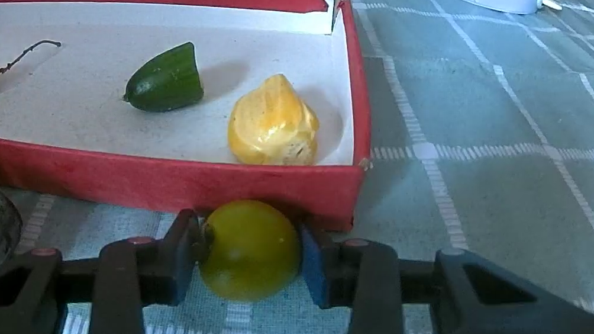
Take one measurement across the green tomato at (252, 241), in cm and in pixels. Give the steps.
Physical span ≈ 3.1 cm
Edge pixels: (245, 302), (258, 201)
Apparent span = sqrt((258 - 245)^2 + (302 - 201)^2) = 102 px
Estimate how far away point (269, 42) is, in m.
0.31
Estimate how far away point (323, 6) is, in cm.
31.1
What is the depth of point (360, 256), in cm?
9.2
